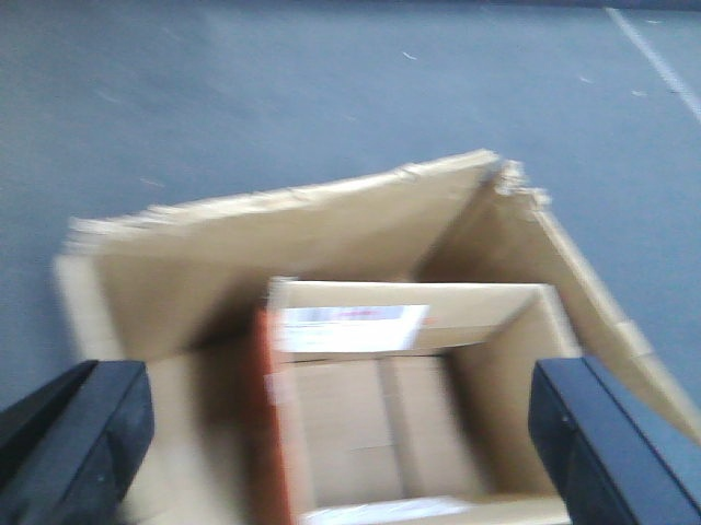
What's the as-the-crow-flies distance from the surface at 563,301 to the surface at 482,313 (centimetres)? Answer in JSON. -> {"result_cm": 5.8}
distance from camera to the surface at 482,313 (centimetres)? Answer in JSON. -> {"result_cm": 40.8}
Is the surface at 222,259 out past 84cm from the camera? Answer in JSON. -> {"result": false}
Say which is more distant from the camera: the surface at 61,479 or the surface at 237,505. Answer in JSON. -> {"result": "surface at 237,505"}
